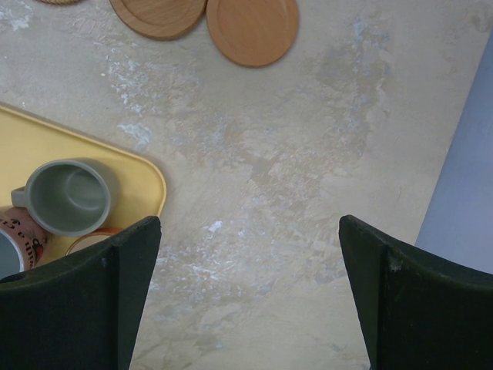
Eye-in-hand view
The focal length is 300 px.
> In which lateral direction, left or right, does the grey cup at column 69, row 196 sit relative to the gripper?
The grey cup at column 69, row 196? left.
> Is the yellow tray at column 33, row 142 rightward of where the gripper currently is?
no
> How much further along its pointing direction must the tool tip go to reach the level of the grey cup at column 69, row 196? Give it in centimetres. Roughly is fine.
That'd be 10 centimetres.
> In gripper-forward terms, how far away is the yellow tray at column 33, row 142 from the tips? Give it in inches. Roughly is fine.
Something like 5 inches.
